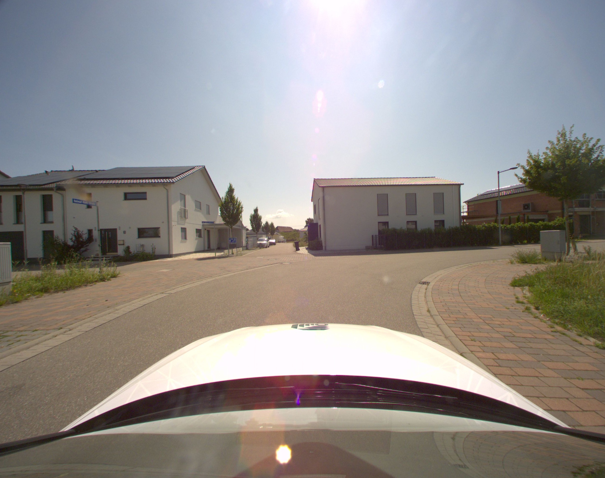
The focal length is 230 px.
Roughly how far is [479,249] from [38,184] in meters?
35.0

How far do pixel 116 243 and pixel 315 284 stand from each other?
19561 millimetres

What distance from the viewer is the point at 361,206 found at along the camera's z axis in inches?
856

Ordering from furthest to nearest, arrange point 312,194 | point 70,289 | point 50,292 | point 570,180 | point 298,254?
1. point 312,194
2. point 298,254
3. point 570,180
4. point 70,289
5. point 50,292

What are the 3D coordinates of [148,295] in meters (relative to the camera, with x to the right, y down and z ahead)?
(-4.22, 1.51, 6.04)

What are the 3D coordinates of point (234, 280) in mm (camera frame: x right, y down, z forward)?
(-2578, 1517, 8096)

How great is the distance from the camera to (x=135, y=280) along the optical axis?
822cm

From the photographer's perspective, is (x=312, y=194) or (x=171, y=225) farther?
(x=312, y=194)

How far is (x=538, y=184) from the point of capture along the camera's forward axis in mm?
11606

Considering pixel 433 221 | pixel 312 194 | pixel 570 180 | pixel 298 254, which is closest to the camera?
pixel 570 180

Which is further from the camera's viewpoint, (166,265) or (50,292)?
(166,265)

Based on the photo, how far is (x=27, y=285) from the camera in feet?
20.8

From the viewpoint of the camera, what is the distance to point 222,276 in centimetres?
902

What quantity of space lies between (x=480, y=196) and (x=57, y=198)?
2023 inches

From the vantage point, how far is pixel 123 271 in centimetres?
1078

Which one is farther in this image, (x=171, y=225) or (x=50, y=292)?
(x=171, y=225)

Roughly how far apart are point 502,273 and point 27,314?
13146mm

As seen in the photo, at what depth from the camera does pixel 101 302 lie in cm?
539

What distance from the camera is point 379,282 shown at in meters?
7.60

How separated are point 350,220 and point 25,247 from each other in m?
27.0

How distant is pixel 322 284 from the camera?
23.7ft

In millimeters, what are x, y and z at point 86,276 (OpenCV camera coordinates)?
(-7329, 1271, 7526)

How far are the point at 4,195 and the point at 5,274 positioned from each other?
68.9ft
